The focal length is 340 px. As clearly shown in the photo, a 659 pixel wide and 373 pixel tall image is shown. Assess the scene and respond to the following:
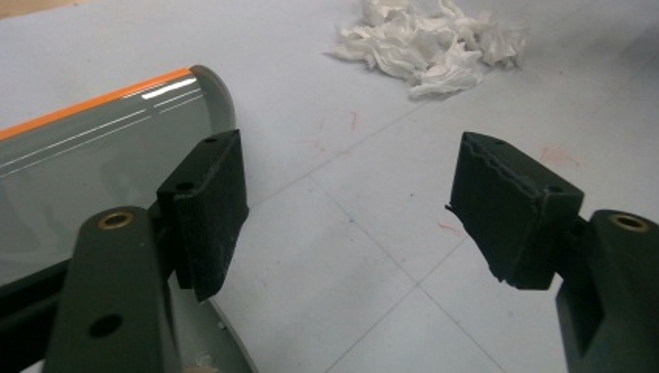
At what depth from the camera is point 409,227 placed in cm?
19.7

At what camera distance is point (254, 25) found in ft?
1.046

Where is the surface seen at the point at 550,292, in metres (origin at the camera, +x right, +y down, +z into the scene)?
(0.118, 0.057, 0.179)

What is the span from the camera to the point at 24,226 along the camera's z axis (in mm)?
179

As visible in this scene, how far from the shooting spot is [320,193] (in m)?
0.207

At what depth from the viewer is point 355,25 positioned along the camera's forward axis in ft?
1.093

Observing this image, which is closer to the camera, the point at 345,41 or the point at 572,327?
the point at 572,327

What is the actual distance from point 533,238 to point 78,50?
34.6 cm

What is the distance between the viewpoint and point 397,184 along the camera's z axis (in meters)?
0.216

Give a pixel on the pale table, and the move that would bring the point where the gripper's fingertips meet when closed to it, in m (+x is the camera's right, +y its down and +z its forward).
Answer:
(366, 257), offset (0.015, 0.043, 0.076)

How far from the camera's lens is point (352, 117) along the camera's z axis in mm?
251

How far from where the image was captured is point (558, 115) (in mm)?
269

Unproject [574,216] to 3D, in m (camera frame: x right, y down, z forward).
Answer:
(0.055, 0.007, 0.075)

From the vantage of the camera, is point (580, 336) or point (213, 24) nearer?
point (580, 336)

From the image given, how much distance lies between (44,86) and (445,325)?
312 millimetres

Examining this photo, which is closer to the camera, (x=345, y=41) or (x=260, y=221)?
(x=260, y=221)

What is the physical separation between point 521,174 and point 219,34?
30.1cm

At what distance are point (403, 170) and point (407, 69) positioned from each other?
11.5 cm
